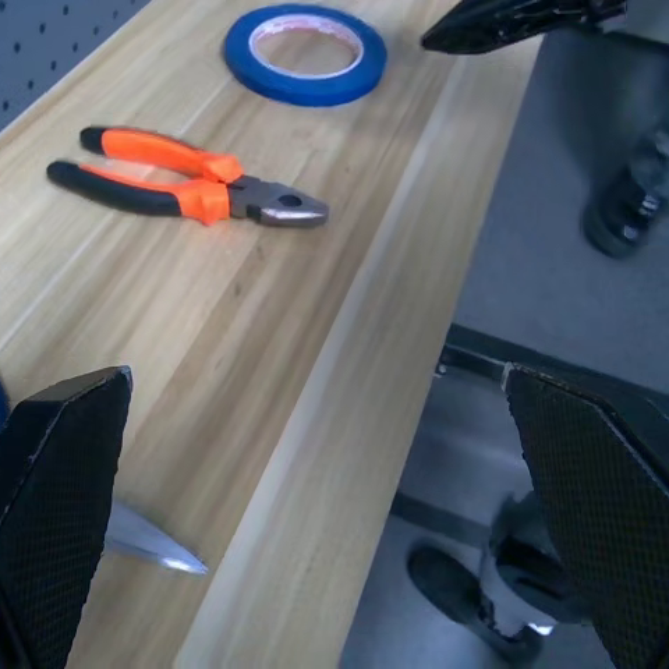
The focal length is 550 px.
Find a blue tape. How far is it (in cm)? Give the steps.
Pixel: (266, 80)
Opposite edges: (226, 41), (383, 68)
Apparent size = sqrt((383 - 226)**2 + (68 - 41)**2) = 159 px
True size ~ 11.0 cm
Depth = focal length * true size / apparent size = 550 * 11.0 / 159 = 38.1 cm
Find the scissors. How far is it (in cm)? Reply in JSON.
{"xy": [131, 533], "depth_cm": 20.9}
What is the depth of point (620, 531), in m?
0.070
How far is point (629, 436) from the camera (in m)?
0.070
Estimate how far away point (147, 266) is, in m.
0.282
